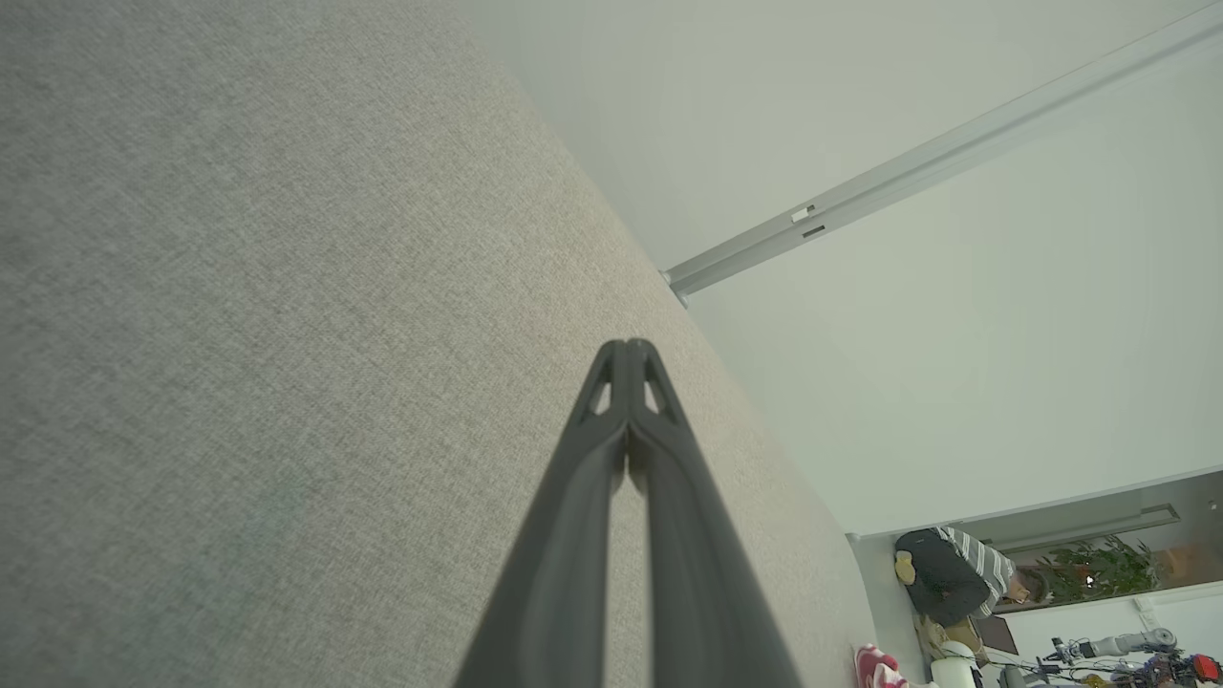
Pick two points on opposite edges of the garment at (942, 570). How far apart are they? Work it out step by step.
True span ≈ 38.5 cm
Edges: (910, 598), (960, 555)
Apparent span = √((960 - 910)² + (598 - 555)²) = 66 px
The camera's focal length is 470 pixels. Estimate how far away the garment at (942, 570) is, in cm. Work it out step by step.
Depth = focal length × true span / apparent span = 470 × 38.5 / 66 = 274.2 cm
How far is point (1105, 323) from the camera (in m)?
0.74
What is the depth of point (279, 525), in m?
0.12
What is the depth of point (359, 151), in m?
0.19
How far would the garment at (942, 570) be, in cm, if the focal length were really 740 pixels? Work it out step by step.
Depth = focal length × true span / apparent span = 740 × 38.5 / 66 = 431.7 cm
